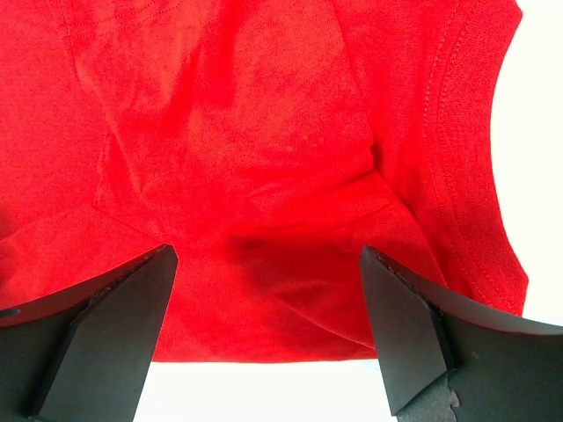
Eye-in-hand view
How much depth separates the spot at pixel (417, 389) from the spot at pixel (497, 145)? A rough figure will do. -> 77 millimeters
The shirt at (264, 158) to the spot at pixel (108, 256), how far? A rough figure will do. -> 136 millimeters
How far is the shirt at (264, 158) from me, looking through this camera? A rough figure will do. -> 197 millimeters
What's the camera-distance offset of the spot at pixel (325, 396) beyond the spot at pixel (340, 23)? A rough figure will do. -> 48 millimeters
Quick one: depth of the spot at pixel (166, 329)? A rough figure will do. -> 236 millimeters
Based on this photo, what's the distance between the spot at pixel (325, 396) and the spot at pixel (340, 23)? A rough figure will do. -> 217 millimeters
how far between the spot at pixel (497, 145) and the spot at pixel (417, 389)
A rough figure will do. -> 129 millimeters
